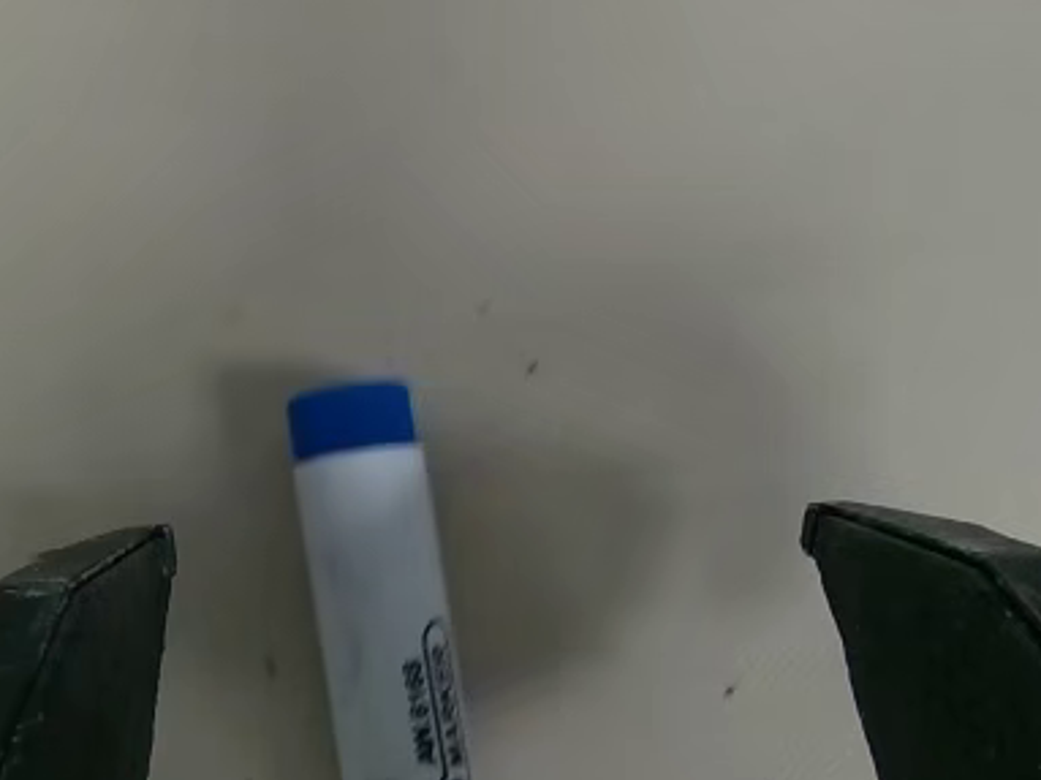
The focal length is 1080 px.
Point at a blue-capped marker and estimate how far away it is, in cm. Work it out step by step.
Position in the image: (392, 705)
Endpoints: (334, 738), (460, 718)
Size in the image = √((460 − 334)² + (738 − 718)²) = 128 px
Real size ≈ 1.3 cm
Distance = focal length × real size ÷ size in the image = 1080 × 1.3 ÷ 128 = 11.0 cm
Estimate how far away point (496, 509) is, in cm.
11.6
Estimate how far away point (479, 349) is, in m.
0.117
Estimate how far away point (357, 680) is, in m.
0.105
